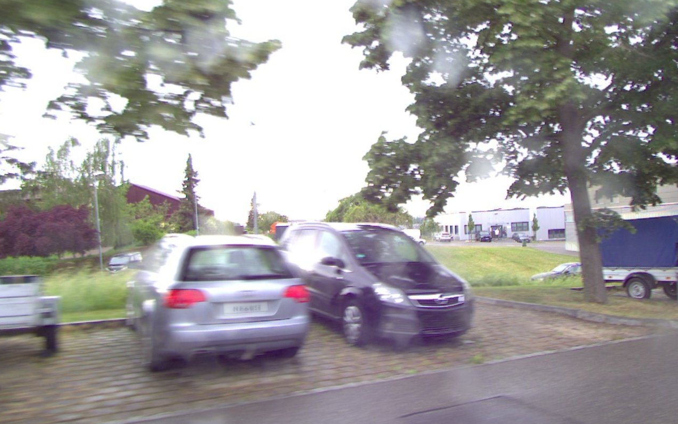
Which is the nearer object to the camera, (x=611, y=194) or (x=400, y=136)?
(x=611, y=194)

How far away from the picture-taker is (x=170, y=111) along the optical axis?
15.6 ft

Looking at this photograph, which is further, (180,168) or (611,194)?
(180,168)

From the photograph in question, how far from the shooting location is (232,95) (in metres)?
5.16

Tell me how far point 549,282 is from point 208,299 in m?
11.2

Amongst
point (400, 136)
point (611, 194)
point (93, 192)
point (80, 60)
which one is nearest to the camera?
point (80, 60)

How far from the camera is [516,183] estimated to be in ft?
37.7

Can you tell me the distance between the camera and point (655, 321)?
26.7 feet

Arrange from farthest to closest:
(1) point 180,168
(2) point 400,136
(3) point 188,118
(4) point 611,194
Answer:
(1) point 180,168 → (2) point 400,136 → (4) point 611,194 → (3) point 188,118

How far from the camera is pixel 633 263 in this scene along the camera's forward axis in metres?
11.6

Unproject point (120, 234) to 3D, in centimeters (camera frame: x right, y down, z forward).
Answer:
(-2072, 211, 5065)

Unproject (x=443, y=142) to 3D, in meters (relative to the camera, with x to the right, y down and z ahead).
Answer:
(2.04, -1.29, 10.11)

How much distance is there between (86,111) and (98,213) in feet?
144

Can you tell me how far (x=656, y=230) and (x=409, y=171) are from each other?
5524 millimetres

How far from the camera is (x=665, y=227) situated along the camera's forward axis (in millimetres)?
10996

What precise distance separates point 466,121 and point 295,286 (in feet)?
25.4

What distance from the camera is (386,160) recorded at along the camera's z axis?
1108 cm

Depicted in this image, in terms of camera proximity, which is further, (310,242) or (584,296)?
(584,296)

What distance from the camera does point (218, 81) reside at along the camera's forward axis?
507 cm

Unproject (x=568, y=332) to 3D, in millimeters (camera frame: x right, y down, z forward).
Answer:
(3325, 1672, 7417)

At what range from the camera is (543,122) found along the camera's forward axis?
12.3m

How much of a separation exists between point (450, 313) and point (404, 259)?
88cm

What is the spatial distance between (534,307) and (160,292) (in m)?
7.17
